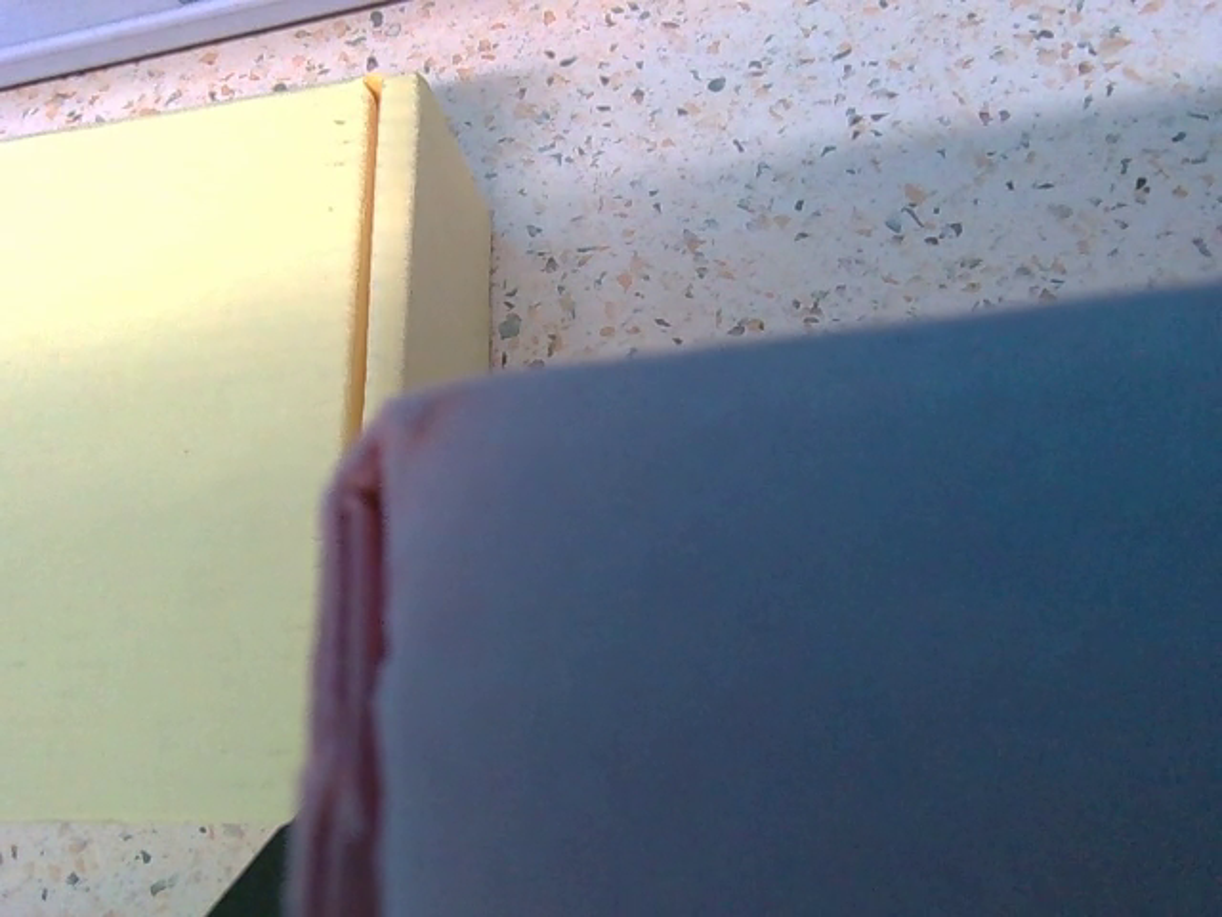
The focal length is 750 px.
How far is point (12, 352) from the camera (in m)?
0.108
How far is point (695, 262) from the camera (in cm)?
13.7
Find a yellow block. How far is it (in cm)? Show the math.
Position in the image: (235, 276)
Edges: (245, 102), (245, 820)
Span in pixels = 820 - 102 = 718 px
Actual span ≈ 10.0 cm
Distance from the camera = focal length * actual span / span in pixels = 750 * 10.0 / 718 = 10.4 cm
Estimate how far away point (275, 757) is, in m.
0.087
